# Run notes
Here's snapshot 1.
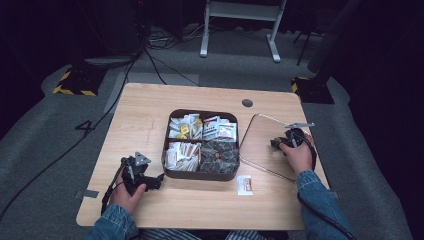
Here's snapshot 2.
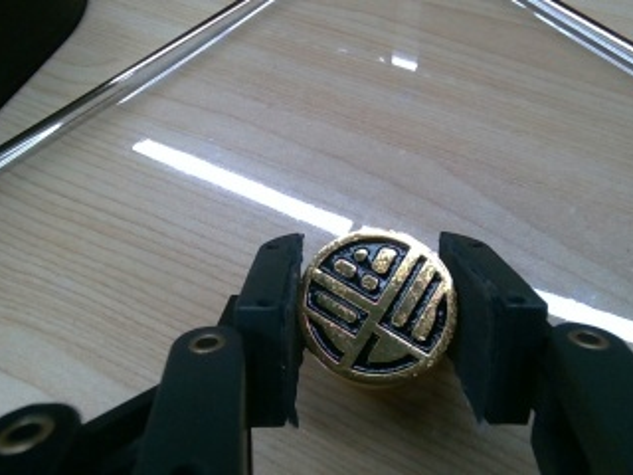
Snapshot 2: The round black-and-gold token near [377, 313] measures three centimetres across.
